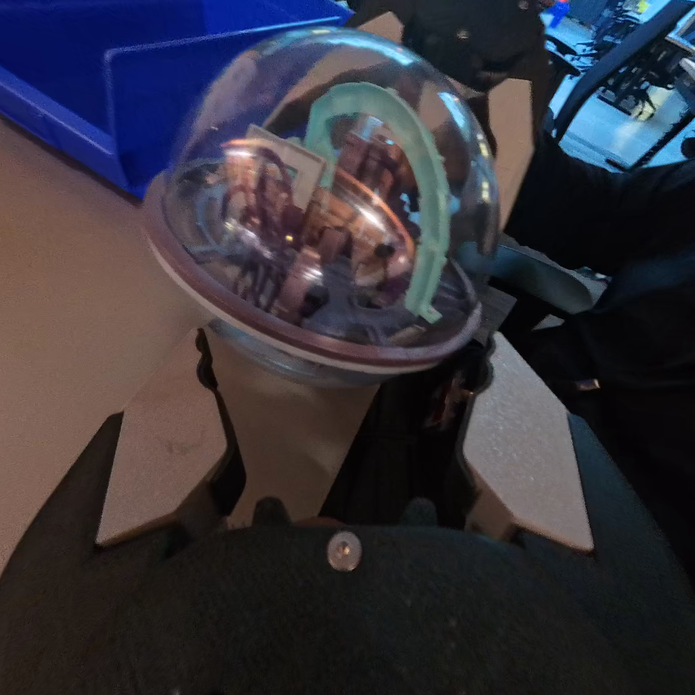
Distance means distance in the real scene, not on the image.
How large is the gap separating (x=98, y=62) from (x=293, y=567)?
1.596 ft

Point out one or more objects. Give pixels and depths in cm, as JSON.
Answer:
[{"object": "blue bin", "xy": [113, 94], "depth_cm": 16.4}, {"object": "maze ball", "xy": [338, 210], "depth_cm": 8.6}]

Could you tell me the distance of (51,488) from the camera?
0.14m

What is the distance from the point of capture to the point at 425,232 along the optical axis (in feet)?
0.32

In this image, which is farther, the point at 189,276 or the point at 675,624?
the point at 189,276

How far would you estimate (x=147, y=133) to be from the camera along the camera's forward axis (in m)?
0.20

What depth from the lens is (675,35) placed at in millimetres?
4081

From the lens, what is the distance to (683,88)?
2362 mm

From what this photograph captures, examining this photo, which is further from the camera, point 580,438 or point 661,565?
point 580,438

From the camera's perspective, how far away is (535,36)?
165 millimetres

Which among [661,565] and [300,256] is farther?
[300,256]

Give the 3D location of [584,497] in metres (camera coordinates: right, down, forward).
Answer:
(0.050, 0.032, 0.062)

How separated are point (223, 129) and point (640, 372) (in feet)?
1.02

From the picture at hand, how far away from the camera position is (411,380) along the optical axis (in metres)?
0.39

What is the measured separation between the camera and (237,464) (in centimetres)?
7.4

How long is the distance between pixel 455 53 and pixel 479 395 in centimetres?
20.3

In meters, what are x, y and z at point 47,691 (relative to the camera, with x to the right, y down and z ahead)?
(-0.040, 0.046, 0.039)

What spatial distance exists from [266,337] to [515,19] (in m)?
0.23
